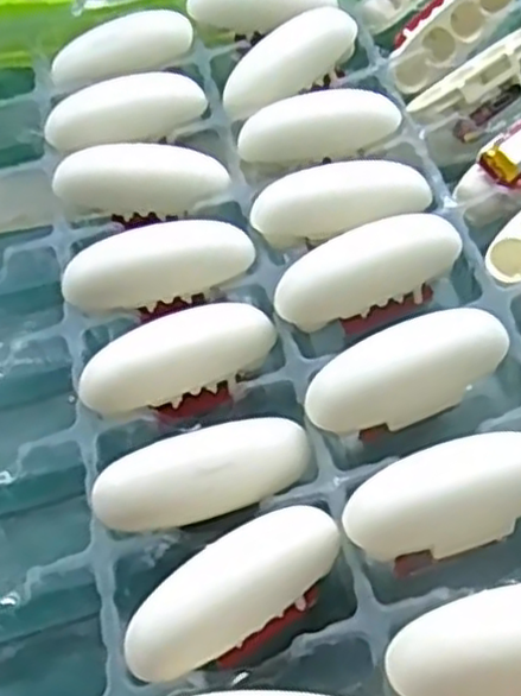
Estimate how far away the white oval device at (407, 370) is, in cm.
27.2
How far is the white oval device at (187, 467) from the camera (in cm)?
25.6
